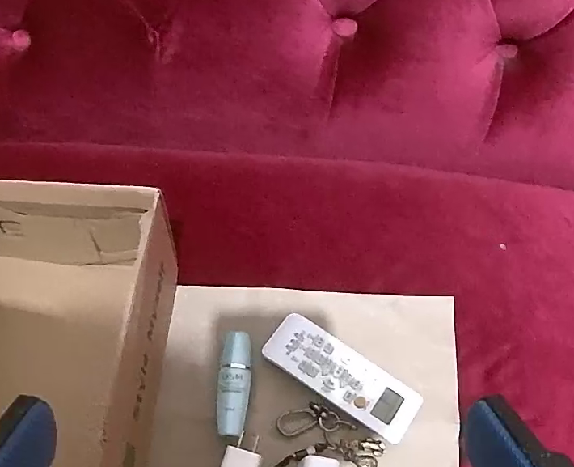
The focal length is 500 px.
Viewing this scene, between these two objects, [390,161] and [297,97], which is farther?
[390,161]

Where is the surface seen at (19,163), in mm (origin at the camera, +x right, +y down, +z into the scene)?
(-320, -87, 533)

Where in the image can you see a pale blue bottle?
[234, 383]

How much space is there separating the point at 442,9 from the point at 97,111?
15.00 inches

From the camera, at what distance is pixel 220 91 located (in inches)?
19.45

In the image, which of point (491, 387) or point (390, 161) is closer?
point (491, 387)

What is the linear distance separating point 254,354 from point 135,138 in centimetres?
29.3

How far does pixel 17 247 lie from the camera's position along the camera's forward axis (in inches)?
16.57

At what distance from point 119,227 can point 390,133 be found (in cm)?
29.9

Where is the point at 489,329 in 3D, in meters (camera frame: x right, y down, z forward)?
(0.185, 0.085, 0.421)

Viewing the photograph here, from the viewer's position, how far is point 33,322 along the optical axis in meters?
0.404

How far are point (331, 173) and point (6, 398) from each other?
1.285ft

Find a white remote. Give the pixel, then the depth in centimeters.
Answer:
(342,387), 37.0 centimeters

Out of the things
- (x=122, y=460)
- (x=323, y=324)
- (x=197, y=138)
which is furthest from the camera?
(x=197, y=138)

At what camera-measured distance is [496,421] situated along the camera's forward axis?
0.313 feet

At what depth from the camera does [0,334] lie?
393mm

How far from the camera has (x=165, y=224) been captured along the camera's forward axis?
1.249ft

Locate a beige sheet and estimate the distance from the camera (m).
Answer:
(403,342), 0.408 m

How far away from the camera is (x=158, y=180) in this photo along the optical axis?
519 mm

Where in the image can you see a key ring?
[314, 419]

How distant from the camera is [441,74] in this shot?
469 mm
